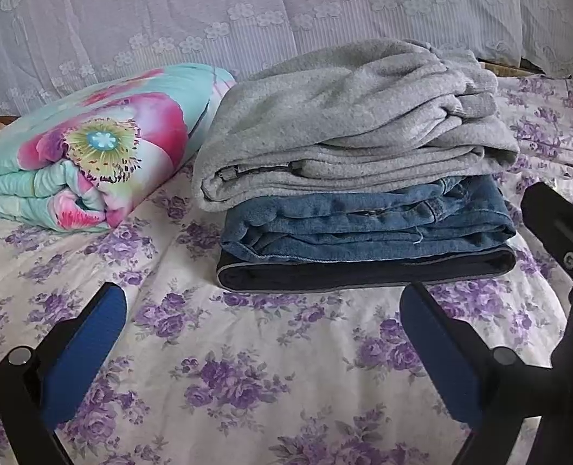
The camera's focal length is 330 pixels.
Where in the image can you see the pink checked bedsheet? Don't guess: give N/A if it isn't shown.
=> N/A
Find a flowered bedsheet and give the pixel. Don't guess: give N/A if it isn't shown.
=> (265, 380)
please estimate depth for the spot at pixel (384, 166)
Tell me briefly.
=> Approximately 0.226 m.
